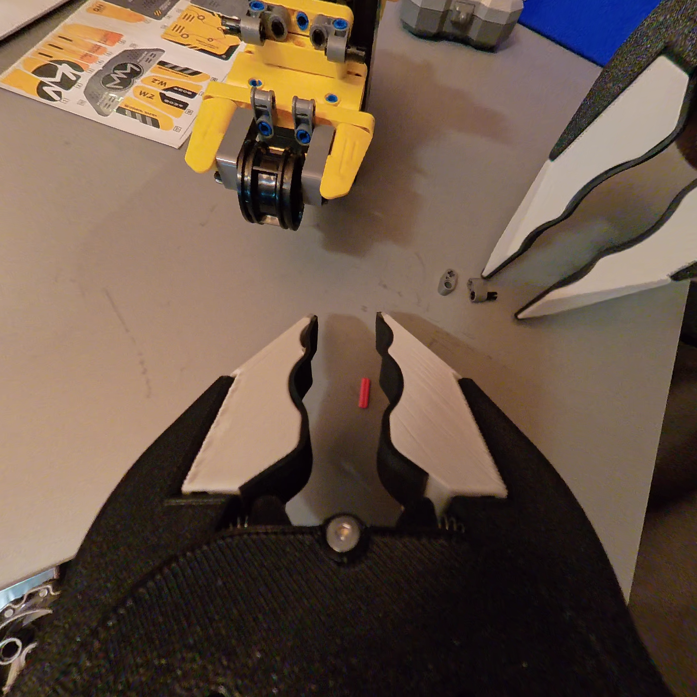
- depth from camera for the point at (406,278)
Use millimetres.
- 187 mm.
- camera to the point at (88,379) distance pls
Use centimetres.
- 14.4 cm.
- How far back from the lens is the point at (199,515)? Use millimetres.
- 58 mm.
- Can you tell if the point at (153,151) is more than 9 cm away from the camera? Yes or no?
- Yes.
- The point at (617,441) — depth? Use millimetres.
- 169 mm.
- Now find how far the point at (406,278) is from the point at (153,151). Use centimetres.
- 18.6 cm.
